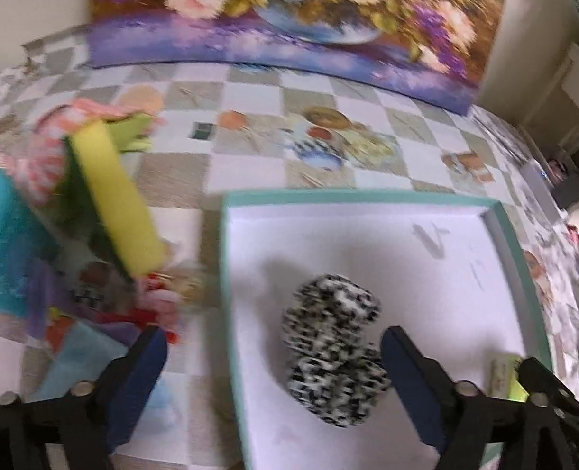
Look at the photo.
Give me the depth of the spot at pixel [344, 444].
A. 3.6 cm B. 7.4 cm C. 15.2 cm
C.
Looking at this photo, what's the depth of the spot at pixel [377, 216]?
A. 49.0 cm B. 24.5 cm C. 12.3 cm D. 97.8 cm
B.
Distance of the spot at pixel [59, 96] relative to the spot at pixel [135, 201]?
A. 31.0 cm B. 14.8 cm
A.
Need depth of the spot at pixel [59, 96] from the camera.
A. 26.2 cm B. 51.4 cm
A.
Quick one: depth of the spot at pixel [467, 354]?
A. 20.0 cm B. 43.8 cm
A.
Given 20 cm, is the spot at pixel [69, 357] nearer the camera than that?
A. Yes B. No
A.
